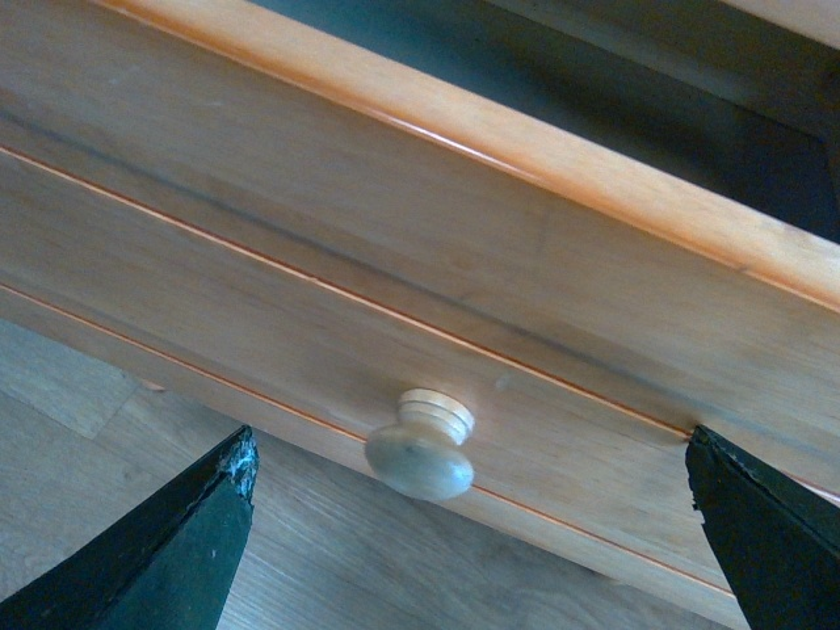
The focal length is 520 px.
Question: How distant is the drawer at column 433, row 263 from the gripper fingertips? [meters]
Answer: Roughly 0.040 meters

